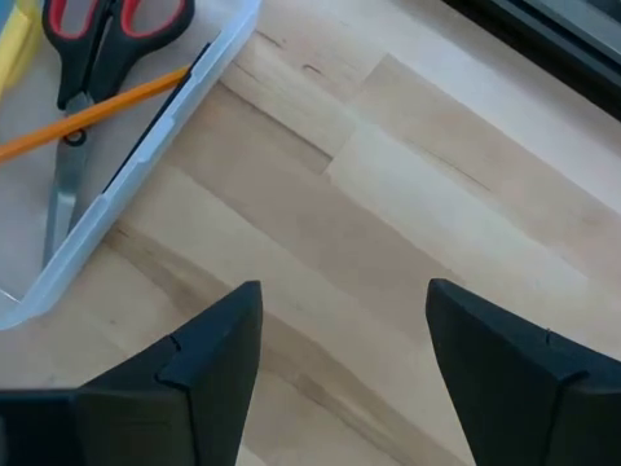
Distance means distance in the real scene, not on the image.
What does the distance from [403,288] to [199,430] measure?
0.17 meters

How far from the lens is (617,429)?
0.164 feet

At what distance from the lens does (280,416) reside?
0.671ft

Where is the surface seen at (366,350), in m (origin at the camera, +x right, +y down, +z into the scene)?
(0.029, 0.059, 0.214)

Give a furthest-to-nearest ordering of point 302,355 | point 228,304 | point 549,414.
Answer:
point 302,355
point 228,304
point 549,414

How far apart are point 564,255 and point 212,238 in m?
0.19

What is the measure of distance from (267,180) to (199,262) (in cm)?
5.6

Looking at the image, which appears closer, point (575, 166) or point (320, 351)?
point (320, 351)

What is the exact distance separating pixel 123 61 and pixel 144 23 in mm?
33

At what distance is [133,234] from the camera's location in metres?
0.22

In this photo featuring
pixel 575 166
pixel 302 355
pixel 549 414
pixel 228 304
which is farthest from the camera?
pixel 575 166

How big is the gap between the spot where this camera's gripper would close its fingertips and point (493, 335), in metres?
0.04

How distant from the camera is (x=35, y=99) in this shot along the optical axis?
23.1cm

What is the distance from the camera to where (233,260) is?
0.719 feet

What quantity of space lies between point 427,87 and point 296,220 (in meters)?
0.11

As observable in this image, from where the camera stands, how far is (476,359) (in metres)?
0.08

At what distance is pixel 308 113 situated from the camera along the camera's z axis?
0.785ft

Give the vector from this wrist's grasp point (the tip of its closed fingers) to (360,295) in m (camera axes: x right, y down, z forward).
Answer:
(0.014, 0.014, 0.110)

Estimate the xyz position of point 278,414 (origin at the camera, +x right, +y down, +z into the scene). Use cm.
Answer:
(-1.5, 8.8, 20.5)

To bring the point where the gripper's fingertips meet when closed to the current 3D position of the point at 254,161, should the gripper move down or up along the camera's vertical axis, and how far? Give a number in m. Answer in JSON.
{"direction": "up", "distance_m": 0.058}

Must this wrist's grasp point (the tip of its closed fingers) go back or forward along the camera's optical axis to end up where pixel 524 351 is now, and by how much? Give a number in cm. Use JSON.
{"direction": "back", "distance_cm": 4.1}

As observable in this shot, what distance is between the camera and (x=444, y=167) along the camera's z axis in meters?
0.24

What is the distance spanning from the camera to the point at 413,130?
0.24 m

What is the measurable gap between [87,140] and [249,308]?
18.0cm

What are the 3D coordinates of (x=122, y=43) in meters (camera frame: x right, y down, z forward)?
(-0.100, -0.101, 0.224)

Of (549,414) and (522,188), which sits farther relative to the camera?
(522,188)

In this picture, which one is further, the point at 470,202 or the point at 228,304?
the point at 470,202
